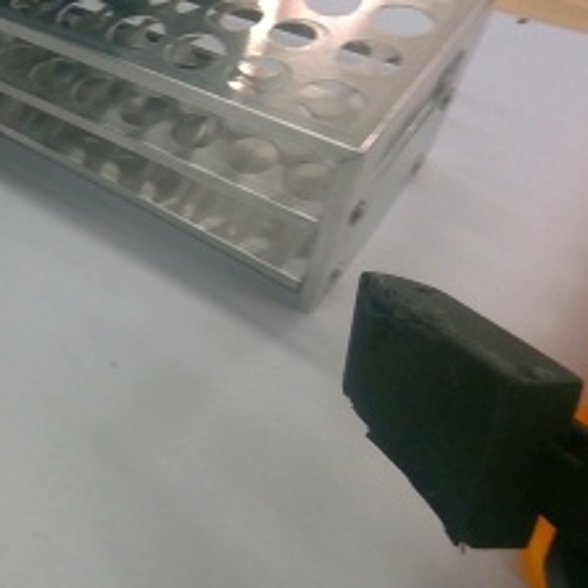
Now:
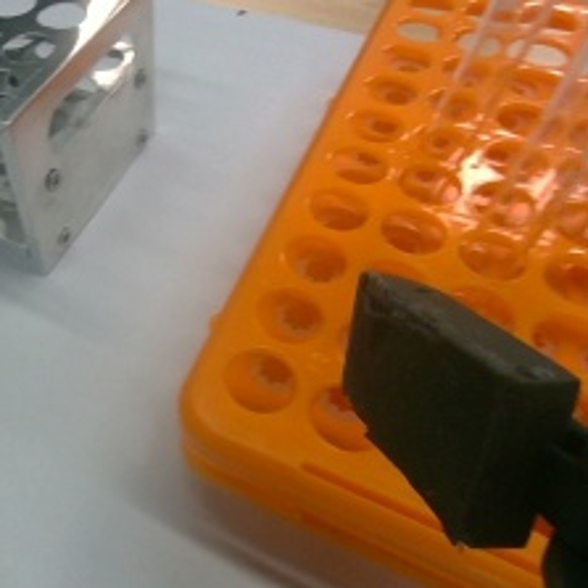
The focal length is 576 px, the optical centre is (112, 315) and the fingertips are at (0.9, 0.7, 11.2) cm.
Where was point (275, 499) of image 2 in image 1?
out of view
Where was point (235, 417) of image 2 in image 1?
out of view
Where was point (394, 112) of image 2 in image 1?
out of view
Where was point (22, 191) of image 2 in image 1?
[333, 224]
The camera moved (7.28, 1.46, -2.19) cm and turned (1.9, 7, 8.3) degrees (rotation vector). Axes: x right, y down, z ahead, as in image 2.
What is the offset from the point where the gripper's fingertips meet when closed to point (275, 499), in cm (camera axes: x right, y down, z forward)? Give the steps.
Match in image 1: out of view, so can't triangulate
Depth by eye ≈ 15.1 cm
Right of the camera = (x - centre x) · depth / focal length = (275 - 112) · 15.1 / 576 = 4.3 cm
Down from the camera = (y - centre y) · depth / focal length = (499 - 315) · 15.1 / 576 = 4.8 cm
Offset = (right, down, depth) - fingertips = (4.3, 4.8, 15.1) - (0.9, 0.7, 11.2) = (3.4, 4.1, 3.9) cm
Would closing now pinch that exact spot? no
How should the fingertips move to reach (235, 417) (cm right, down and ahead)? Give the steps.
Match in image 1: out of view, so can't triangulate
Depth by eye ≈ 14.2 cm
Right of the camera = (x - centre x) · depth / focal length = (235 - 112) · 14.2 / 576 = 3.0 cm
Down from the camera = (y - centre y) · depth / focal length = (417 - 315) · 14.2 / 576 = 2.5 cm
Offset = (right, down, depth) - fingertips = (3.0, 2.5, 14.2) - (0.9, 0.7, 11.2) = (2.1, 1.8, 3.0) cm
Would closing now pinch that exact spot? no
